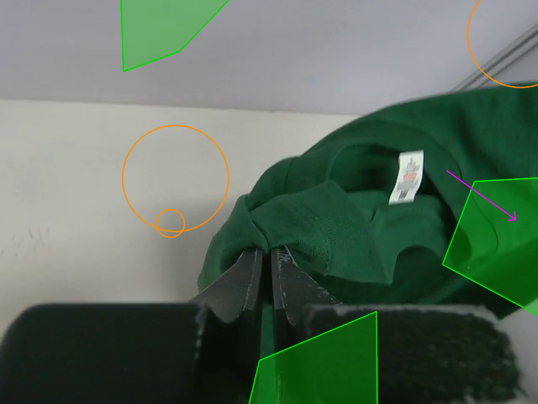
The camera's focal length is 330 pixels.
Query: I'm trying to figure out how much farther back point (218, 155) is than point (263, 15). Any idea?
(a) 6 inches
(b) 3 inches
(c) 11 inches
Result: (a)
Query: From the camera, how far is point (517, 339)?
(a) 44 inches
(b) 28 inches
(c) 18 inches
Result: (b)
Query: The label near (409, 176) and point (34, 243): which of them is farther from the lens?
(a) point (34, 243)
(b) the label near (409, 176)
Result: (a)
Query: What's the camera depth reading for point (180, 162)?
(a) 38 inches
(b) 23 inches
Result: (b)
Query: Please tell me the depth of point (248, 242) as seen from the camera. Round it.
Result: 5 inches.
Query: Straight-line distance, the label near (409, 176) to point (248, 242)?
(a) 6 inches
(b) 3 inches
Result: (a)
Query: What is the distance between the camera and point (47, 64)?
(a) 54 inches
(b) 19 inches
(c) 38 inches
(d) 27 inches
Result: (b)
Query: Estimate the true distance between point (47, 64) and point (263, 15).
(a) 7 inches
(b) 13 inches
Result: (b)
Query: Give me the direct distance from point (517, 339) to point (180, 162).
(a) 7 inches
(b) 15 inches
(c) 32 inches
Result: (c)
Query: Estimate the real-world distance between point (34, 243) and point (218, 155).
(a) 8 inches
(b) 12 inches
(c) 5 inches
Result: (b)
